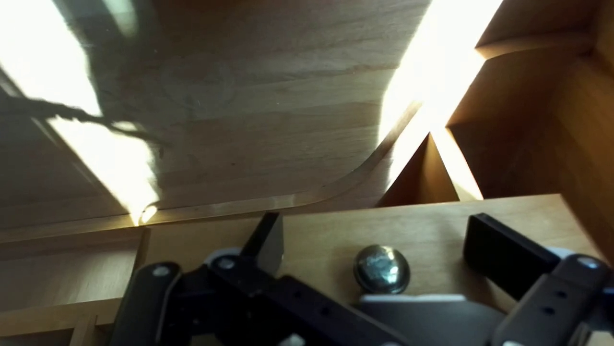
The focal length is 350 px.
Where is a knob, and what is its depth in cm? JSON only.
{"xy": [382, 270], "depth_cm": 13.2}
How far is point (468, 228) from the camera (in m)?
0.133
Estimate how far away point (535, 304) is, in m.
0.085
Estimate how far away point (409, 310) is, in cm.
9.1
